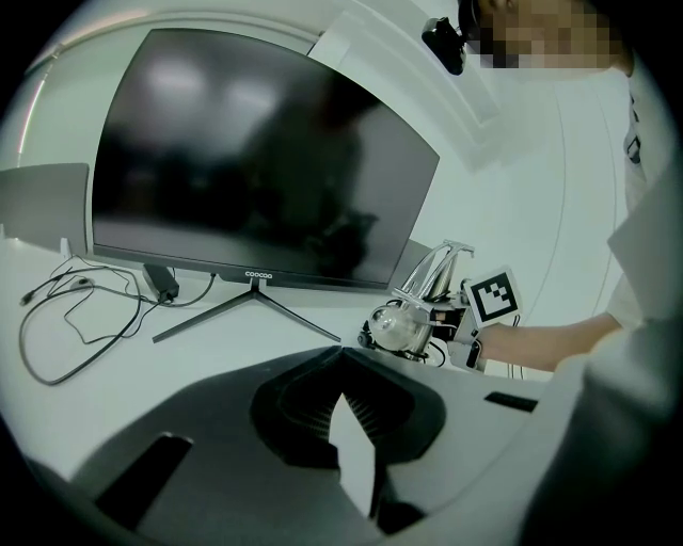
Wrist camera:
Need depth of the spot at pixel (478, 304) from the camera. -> 16.9 centimetres
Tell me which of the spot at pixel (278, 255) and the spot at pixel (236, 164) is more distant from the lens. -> the spot at pixel (278, 255)
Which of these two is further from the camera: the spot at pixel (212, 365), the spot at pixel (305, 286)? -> the spot at pixel (305, 286)
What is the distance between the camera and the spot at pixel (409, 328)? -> 17.9 centimetres
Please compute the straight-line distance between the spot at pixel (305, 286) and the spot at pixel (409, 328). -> 32.8 centimetres
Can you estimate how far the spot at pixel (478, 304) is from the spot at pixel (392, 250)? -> 21.8 centimetres
